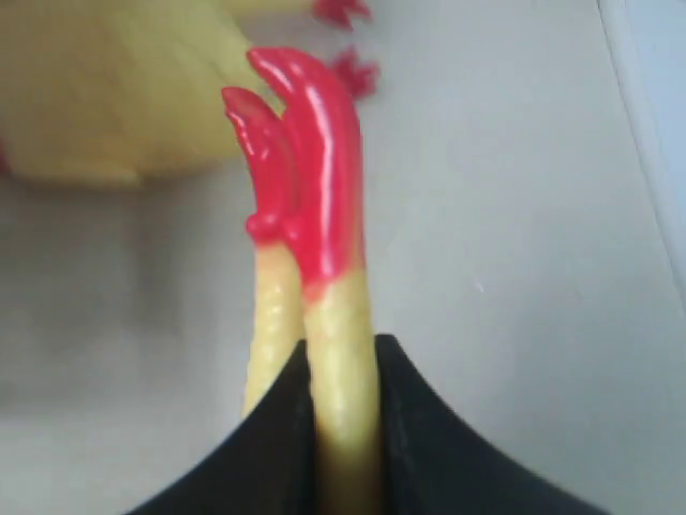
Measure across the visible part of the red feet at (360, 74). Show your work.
Physical size ~ 3.4 cm
Opposite edges: (342, 53), (374, 92)
Apparent size = sqrt((374 - 342)**2 + (92 - 53)**2) = 50 px
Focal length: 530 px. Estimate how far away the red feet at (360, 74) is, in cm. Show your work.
Depth = focal length * physical size / apparent size = 530 * 3.4 / 50 = 36.0 cm
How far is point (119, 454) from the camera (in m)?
0.266
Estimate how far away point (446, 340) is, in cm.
33.6
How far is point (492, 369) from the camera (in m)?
0.340
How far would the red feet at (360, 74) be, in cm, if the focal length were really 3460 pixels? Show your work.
Depth = focal length * physical size / apparent size = 3460 * 3.4 / 50 = 235.3 cm
